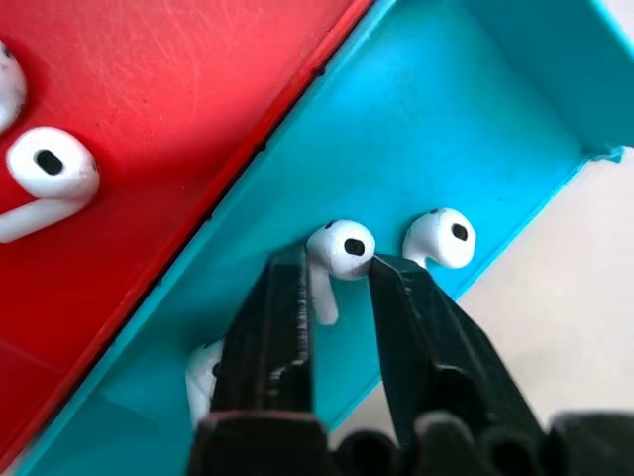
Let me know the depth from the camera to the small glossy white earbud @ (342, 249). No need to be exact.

0.09 m

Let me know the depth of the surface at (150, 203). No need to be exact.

0.10 m

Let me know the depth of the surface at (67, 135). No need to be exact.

0.09 m

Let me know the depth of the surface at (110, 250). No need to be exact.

0.10 m

